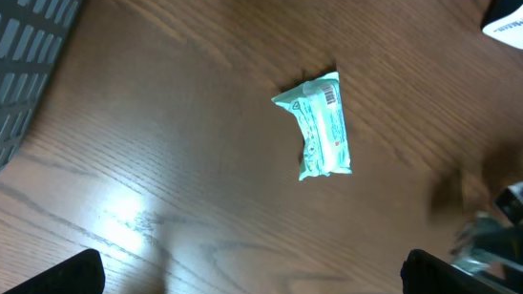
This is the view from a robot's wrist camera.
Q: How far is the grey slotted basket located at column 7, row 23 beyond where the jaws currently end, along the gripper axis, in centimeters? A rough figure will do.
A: 14 centimeters.
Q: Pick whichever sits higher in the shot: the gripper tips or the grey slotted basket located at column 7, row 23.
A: The grey slotted basket located at column 7, row 23.
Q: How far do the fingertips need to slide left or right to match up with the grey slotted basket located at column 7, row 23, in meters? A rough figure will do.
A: 0.15 meters to the left.
